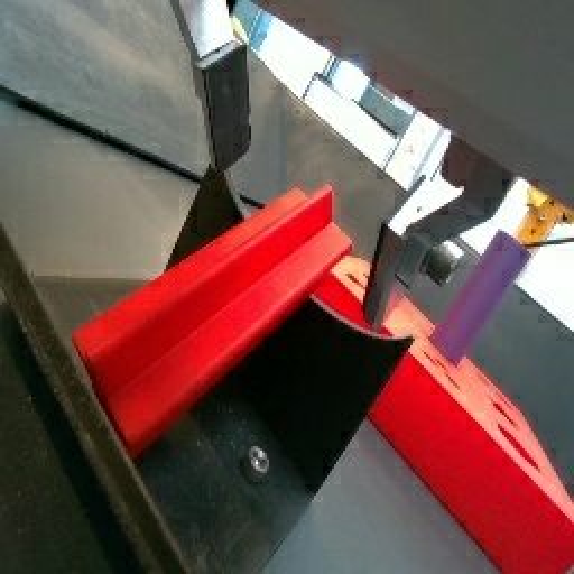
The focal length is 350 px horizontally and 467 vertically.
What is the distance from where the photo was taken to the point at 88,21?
30.8 cm

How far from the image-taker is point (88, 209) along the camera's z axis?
0.218 meters

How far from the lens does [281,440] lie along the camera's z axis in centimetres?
16.1

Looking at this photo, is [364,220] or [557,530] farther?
[364,220]

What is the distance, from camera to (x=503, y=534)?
228mm

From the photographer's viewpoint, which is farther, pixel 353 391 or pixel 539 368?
pixel 539 368

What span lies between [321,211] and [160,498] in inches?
3.88

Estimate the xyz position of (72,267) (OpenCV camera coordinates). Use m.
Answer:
(-0.102, -0.007, 0.170)

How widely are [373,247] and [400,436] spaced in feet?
1.144

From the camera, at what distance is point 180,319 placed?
11.2cm

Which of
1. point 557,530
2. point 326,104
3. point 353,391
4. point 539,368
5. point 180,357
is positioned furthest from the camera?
point 326,104

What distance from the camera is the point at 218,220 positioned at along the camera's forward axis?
0.180 meters

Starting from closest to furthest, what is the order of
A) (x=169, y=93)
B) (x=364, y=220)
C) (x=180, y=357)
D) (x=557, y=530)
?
(x=180, y=357), (x=557, y=530), (x=169, y=93), (x=364, y=220)

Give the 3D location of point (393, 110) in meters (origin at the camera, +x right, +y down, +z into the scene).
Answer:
(0.889, -1.039, 2.739)

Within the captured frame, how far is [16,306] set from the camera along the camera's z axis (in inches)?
3.42

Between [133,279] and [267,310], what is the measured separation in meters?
0.094

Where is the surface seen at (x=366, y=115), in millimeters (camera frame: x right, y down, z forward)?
(645, -964, 2613)

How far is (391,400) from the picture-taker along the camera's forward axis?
10.15 inches

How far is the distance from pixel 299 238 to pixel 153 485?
84 mm

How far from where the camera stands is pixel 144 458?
0.114 meters

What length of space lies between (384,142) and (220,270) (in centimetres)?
266.4

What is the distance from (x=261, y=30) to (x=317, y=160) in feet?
11.368

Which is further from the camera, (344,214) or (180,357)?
(344,214)
